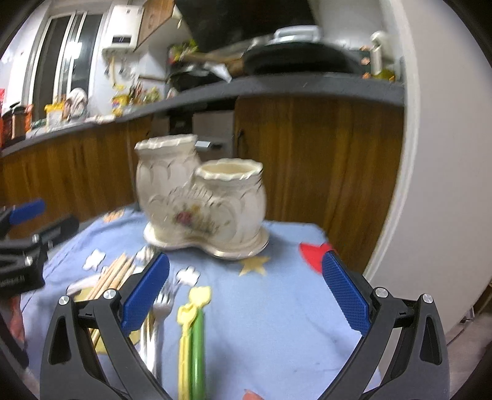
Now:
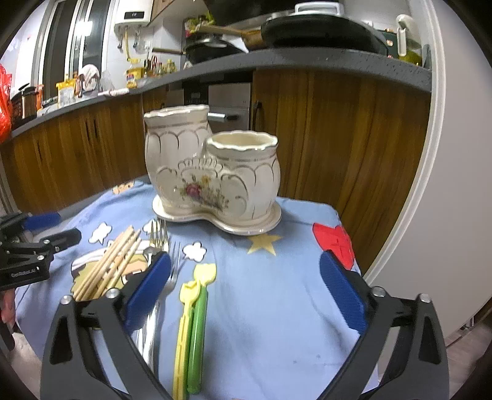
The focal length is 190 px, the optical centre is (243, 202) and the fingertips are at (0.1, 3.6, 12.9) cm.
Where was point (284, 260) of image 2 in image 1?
[275, 279]
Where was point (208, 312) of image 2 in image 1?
[207, 332]
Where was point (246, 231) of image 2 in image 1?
[236, 254]
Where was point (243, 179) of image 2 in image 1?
[231, 206]
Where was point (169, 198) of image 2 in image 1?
[161, 225]
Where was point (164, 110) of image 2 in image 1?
[154, 140]
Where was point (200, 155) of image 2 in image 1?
[190, 184]
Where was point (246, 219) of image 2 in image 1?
[235, 243]
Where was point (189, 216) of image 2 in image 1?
[181, 242]
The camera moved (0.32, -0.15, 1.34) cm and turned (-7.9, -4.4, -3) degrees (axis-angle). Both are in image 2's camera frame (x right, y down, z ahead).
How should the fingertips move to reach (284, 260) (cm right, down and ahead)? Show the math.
In image 1: (275, 279)
Lens distortion: small
Corrected for the turn = (275, 279) rotated by (7.9, 4.4, 3) degrees = (285, 253)
Shift in y = 253 - 260 = -7 px, too small to triangulate
Depth by eye ≈ 20.7 cm
Right of the camera ≈ 4.7 cm
Down from the camera ≈ 6.7 cm
Offset = (right, down, depth) - fingertips = (4.7, 6.7, 20.7) - (0.1, 3.6, 12.9) = (4.6, 3.1, 7.8) cm
Between the fingers? no
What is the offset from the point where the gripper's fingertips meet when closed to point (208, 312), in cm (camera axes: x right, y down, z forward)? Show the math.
In image 1: (207, 332)
Lens distortion: too large to triangulate
Depth by eye ≈ 15.0 cm
Right of the camera ≈ -3.2 cm
Down from the camera ≈ 10.1 cm
Offset = (right, down, depth) - fingertips = (-3.2, 10.1, 15.0) - (0.1, 3.6, 12.9) = (-3.3, 6.5, 2.1) cm
Between the fingers? no
